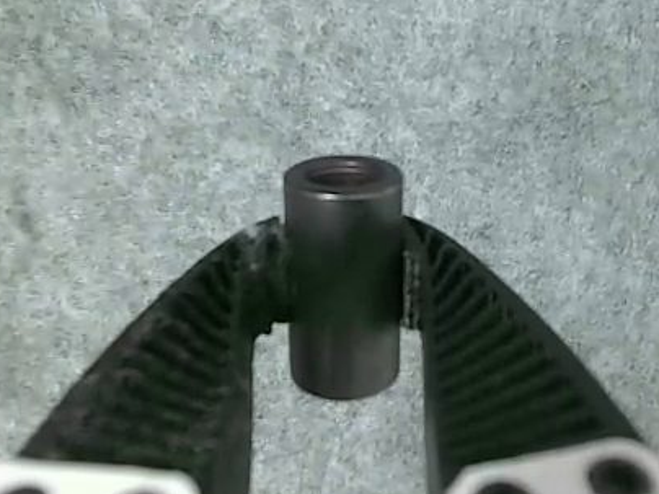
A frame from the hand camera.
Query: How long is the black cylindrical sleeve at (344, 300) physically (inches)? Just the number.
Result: 1.7
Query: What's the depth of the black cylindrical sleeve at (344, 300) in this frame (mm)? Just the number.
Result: 125
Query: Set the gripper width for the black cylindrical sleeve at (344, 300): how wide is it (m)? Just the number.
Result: 0.019
